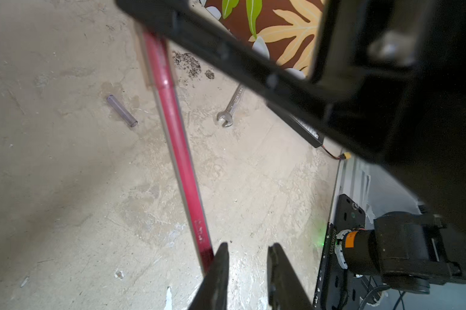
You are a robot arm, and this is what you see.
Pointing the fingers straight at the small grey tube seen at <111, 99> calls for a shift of 17.9 cm to the left and 1.6 cm up.
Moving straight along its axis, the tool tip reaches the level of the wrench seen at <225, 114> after 26.7 cm.
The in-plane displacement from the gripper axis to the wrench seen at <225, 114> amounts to 4.0 cm to the left and 3.0 cm down.
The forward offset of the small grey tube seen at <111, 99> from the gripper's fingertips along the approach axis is 19.5 cm.
